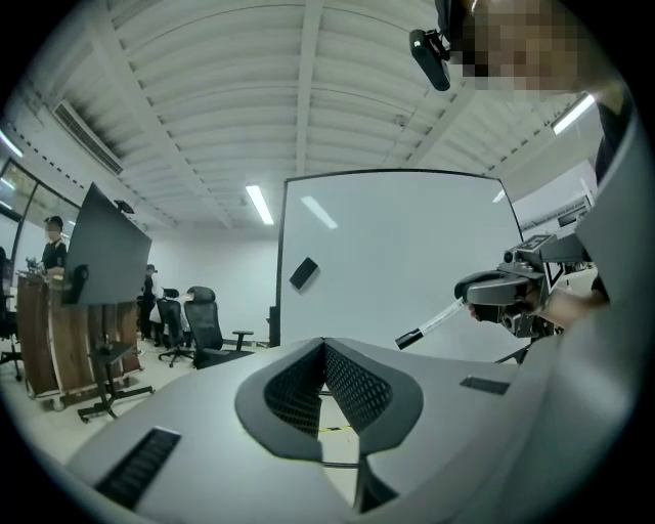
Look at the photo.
Operator: Check whether the camera can see a marker. Yes or no?
Robot: yes
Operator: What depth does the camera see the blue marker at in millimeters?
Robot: I don't see the blue marker anywhere in the frame.
